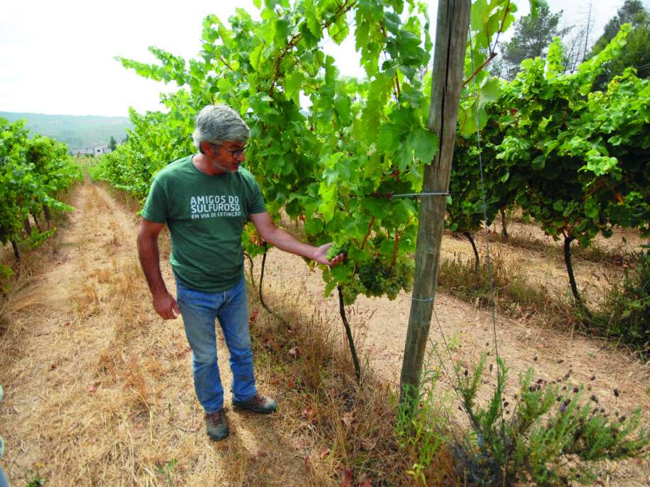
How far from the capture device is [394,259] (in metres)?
2.18

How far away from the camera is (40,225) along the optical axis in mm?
10348

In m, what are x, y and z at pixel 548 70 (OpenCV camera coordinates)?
(2.60, -2.01, 3.96)

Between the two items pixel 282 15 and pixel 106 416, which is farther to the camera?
pixel 106 416

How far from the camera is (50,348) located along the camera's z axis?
150 inches

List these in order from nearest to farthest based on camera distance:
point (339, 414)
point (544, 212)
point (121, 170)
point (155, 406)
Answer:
point (339, 414)
point (155, 406)
point (544, 212)
point (121, 170)

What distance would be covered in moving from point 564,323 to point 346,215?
129 inches

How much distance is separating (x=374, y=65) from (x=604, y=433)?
199cm

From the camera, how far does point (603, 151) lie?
3326mm

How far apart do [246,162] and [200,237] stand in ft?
4.47

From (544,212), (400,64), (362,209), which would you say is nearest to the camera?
(400,64)

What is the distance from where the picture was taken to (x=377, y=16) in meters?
1.53

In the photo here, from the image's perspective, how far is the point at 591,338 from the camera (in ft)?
11.9

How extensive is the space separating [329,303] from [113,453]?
2700mm

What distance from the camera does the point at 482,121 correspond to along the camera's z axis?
5.04 ft

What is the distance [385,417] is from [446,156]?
1.71 meters

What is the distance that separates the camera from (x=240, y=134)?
6.30 ft

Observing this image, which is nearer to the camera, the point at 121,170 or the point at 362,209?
the point at 362,209

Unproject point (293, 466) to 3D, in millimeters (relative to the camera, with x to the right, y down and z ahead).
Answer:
(-195, 1426, 2252)

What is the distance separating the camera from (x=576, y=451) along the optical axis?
5.20 feet

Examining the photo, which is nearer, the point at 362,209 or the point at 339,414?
the point at 362,209

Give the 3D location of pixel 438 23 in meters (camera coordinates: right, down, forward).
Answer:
(0.47, -0.90, 1.42)

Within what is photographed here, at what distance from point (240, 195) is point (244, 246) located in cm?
145
